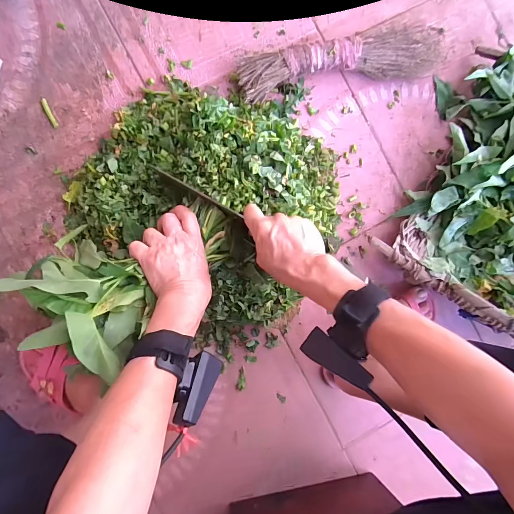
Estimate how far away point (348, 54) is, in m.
0.504
